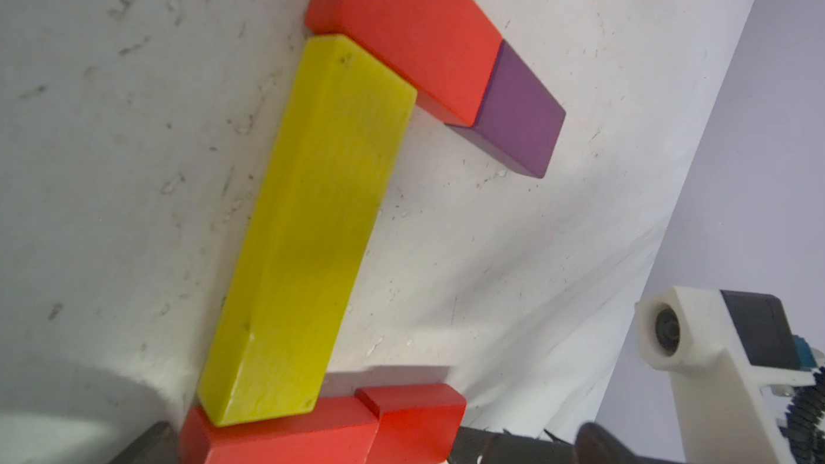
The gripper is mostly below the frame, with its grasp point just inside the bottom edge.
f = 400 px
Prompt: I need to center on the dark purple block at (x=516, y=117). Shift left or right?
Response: I'd say right.

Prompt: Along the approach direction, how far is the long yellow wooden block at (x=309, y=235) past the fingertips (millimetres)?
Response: I'd say 22 millimetres.

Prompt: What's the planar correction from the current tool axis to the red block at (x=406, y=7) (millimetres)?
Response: Aligning the claw with the red block at (x=406, y=7) in the end effector's frame takes 6 millimetres to the right and 88 millimetres up.

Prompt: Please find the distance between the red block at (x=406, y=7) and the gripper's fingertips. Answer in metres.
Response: Roughly 0.10 metres.

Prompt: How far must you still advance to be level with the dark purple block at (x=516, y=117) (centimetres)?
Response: 8 centimetres in the pointing direction.

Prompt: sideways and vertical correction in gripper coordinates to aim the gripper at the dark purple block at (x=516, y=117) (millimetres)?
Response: The in-plane displacement from the gripper axis to the dark purple block at (x=516, y=117) amounts to 49 millimetres to the right and 55 millimetres up.

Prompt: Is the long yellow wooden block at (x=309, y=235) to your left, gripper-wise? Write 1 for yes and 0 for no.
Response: 1

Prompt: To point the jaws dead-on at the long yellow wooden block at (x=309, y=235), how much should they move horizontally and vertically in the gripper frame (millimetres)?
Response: Shift 17 millimetres to the left and 42 millimetres up.

